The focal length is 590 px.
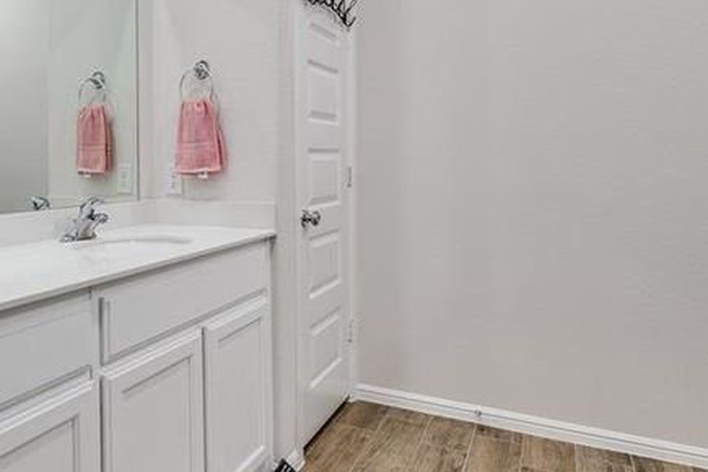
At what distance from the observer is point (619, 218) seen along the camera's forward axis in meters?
2.59

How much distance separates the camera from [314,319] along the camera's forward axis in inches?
96.8

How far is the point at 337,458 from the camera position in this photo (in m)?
2.40

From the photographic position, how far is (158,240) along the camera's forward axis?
192cm

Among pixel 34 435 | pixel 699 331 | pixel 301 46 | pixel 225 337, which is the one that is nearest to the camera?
pixel 34 435

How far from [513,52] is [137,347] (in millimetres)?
1982

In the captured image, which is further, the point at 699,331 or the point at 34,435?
the point at 699,331

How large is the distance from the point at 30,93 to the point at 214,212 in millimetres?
784

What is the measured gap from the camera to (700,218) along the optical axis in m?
2.52

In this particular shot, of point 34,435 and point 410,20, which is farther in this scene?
point 410,20

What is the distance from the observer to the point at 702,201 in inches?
98.7

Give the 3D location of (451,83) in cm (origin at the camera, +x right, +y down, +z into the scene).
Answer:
(39, -68, 267)

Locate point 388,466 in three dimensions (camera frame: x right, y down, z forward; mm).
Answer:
(81, 828, 2377)

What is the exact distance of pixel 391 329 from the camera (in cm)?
289

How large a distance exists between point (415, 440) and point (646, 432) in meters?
0.84

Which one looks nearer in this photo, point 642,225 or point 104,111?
point 104,111

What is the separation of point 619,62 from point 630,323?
3.28 ft

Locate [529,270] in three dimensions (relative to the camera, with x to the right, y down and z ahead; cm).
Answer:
(67, 12, 270)

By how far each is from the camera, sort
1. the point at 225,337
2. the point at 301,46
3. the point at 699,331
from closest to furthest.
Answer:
the point at 225,337, the point at 301,46, the point at 699,331

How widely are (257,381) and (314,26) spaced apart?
1.36 m

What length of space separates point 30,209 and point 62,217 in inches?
5.2

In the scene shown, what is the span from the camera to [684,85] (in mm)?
2464

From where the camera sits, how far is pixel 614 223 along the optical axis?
2.60 metres
